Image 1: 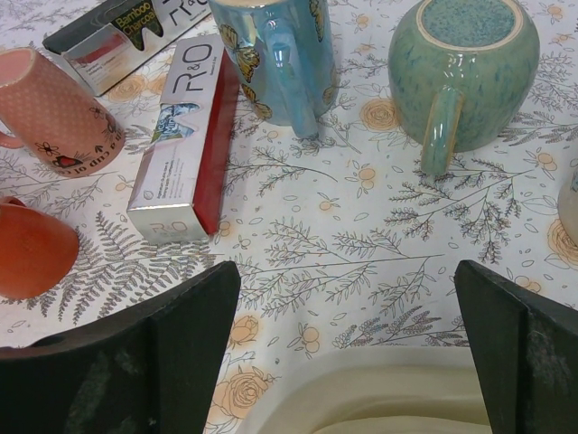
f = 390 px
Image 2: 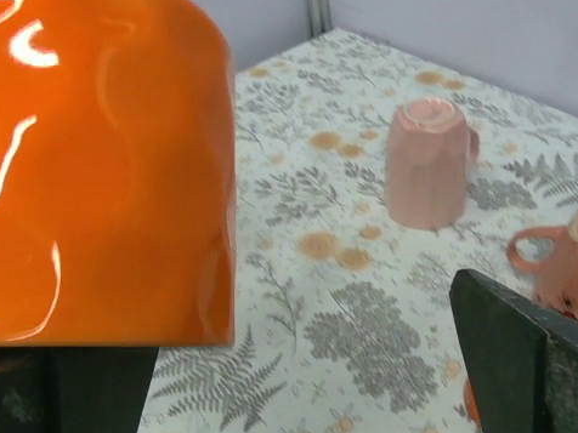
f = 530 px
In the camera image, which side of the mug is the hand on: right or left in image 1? Right.
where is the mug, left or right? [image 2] Right.
